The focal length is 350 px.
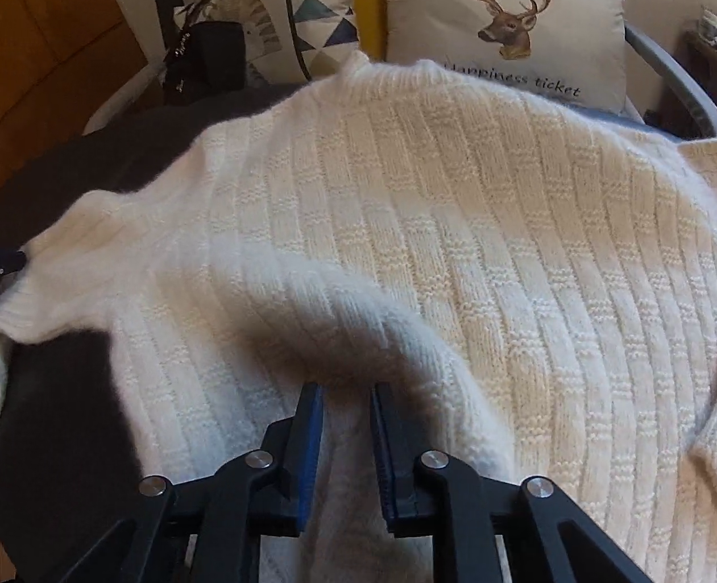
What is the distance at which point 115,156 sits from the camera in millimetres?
343

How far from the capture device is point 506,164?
177 millimetres

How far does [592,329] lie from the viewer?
5.35 inches

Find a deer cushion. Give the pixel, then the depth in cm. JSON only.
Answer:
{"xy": [507, 27], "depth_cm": 45.2}

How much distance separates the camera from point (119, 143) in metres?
0.363

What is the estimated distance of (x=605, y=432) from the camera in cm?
10.9

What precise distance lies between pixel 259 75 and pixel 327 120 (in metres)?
0.632

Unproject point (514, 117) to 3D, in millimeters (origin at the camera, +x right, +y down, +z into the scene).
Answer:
(91, -100, 169)

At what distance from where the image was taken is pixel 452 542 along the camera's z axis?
0.163 feet

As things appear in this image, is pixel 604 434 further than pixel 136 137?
No

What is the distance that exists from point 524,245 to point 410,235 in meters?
0.060

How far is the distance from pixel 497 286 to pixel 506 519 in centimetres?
11.1

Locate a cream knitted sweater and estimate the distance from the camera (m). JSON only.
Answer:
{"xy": [467, 254], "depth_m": 0.162}

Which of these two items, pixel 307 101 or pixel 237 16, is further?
pixel 237 16

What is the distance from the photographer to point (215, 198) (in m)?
0.211

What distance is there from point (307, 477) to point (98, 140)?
0.596 meters

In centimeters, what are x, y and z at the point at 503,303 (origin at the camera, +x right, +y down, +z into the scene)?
(6.4, 0.5, 14.6)

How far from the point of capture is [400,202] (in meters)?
0.184

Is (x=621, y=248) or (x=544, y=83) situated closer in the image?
(x=621, y=248)
